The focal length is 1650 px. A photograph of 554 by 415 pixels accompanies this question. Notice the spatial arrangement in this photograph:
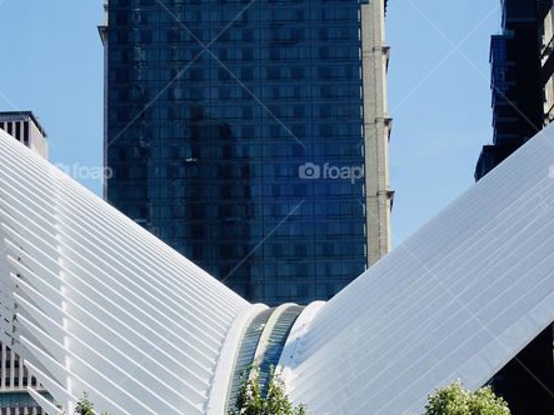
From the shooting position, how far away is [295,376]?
150 ft

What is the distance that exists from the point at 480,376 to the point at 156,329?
12046 millimetres

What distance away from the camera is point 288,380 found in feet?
149

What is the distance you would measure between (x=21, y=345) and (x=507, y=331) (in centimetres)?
1272

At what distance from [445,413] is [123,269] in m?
18.3

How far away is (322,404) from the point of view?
42.9 meters

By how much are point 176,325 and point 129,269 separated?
2.98m

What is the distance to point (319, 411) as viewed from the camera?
42.5 m

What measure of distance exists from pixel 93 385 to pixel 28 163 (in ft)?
47.5

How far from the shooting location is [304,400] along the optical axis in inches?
1712

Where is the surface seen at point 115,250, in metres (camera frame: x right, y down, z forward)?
(-5.09, 1.36, 52.36)

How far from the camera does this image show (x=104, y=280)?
4924cm

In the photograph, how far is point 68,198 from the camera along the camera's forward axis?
54.3m

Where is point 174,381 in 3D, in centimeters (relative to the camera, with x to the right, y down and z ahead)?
(-282, 480, 4555)

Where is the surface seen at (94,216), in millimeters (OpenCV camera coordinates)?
(-5979, 307, 54305)

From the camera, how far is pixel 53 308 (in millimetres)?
45726

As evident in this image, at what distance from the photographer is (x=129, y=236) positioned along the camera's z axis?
5529 cm

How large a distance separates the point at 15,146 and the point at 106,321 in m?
12.1
